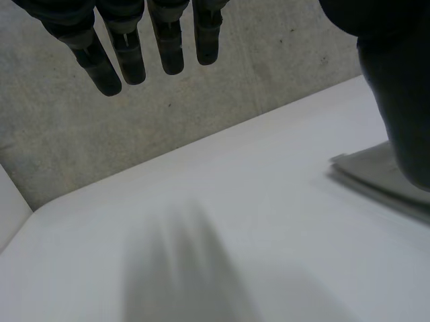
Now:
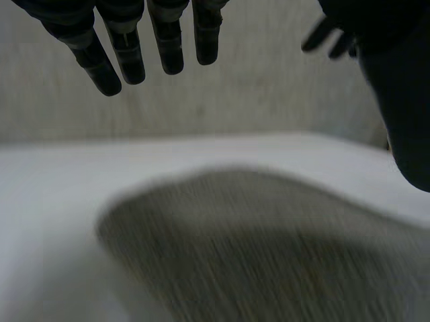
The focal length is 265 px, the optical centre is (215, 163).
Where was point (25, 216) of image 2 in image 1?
[272, 173]
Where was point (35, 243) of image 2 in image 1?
[307, 183]
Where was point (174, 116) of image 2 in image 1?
[302, 74]
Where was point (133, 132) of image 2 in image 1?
[271, 101]
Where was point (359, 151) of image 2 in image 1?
out of view
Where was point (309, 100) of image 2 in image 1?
out of view
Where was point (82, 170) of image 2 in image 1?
[266, 138]
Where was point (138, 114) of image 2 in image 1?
[272, 83]
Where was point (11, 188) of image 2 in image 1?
[233, 163]
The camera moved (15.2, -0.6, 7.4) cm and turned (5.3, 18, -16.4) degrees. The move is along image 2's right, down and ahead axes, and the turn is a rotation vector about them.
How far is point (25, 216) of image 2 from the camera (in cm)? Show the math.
In image 1: (272, 173)
Lens distortion: small
Without the rotation = (272, 173) rotated by (-5.3, -18, 16.4) degrees = (180, 201)
Parallax in x = 180 - 25 = 155 px
Pixels from centre = 180 - 215 = -35 px
Depth = (focal length * move right - pixels from centre * move ahead) / parallax = (265 * 15.2 - (-35) * 7.4) / 155 = (4028 - (-259)) / 155 = 4287 / 155 = 27.7 cm
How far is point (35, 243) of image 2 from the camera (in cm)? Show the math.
In image 1: (307, 183)
Lens distortion: small
Without the rotation = (307, 183) rotated by (-5.3, -18, 16.4) degrees = (210, 219)
Parallax in x = 210 - 35 = 175 px
Pixels from centre = 210 - 215 = -5 px
Depth = (focal length * move right - pixels from centre * move ahead) / parallax = (265 * 15.2 - (-5) * 7.4) / 175 = (4028 - (-37)) / 175 = 4065 / 175 = 23.2 cm
